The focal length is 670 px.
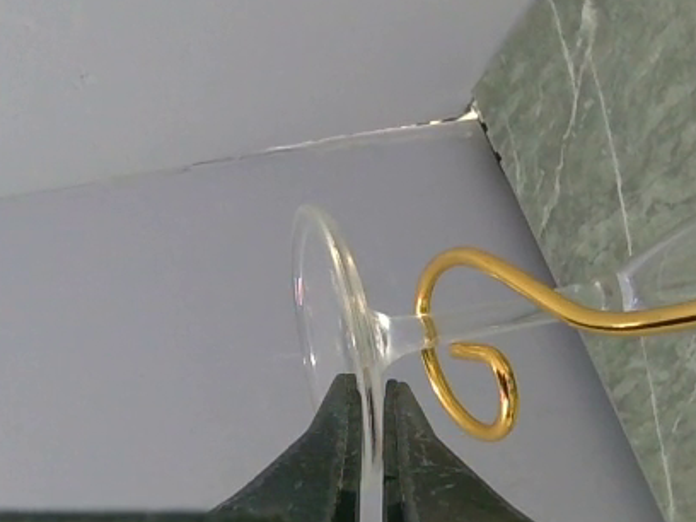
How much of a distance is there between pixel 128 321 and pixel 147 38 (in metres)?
0.18

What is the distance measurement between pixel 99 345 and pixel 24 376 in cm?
4.6

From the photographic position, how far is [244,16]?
396 millimetres

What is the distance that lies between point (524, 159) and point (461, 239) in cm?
8.1

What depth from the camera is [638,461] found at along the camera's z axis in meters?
0.47

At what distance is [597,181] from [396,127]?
0.19 meters

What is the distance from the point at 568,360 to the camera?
52.1 centimetres

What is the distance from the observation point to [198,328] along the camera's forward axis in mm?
452

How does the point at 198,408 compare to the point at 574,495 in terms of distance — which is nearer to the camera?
the point at 198,408

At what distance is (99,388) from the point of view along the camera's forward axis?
0.42 m

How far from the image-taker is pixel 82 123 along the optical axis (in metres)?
0.42

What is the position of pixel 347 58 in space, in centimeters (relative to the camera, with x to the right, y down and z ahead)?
(0.0, -13.7, 46.6)

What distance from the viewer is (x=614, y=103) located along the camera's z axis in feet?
1.39

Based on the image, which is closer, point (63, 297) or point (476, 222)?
point (63, 297)

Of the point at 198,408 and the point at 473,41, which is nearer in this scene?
the point at 198,408

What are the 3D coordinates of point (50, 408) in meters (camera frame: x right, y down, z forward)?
(-0.179, 0.089, 0.406)

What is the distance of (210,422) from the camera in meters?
0.43

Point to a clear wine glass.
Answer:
(336, 316)
